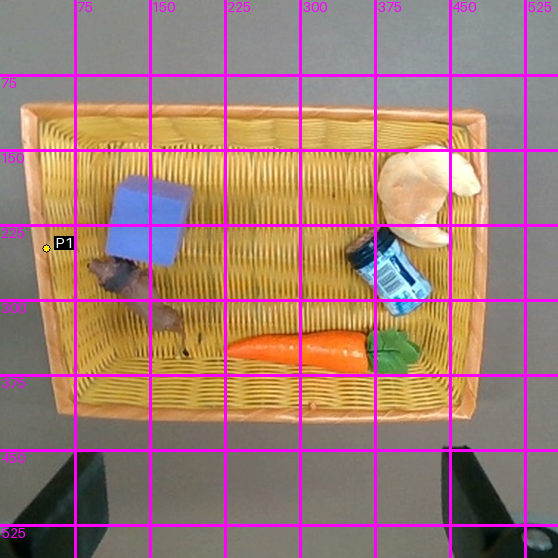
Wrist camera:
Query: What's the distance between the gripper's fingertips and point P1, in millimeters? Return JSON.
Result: {"answer_mm": 404}
